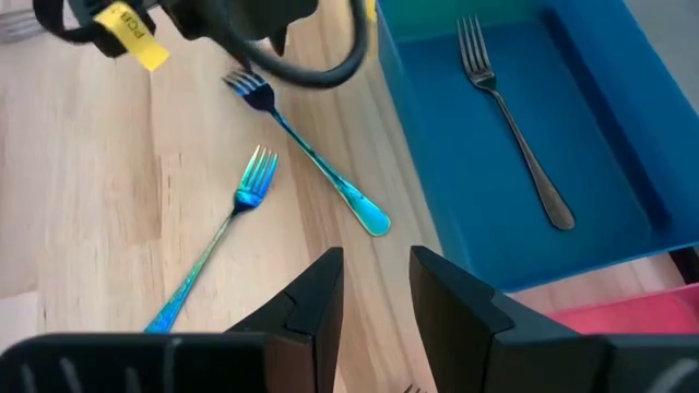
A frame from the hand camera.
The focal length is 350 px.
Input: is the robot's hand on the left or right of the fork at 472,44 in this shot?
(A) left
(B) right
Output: A
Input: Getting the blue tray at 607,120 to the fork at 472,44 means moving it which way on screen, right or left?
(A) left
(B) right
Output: A
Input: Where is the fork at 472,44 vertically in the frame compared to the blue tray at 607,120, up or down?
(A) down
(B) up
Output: B
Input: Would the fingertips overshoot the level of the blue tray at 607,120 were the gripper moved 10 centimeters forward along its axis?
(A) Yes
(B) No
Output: B
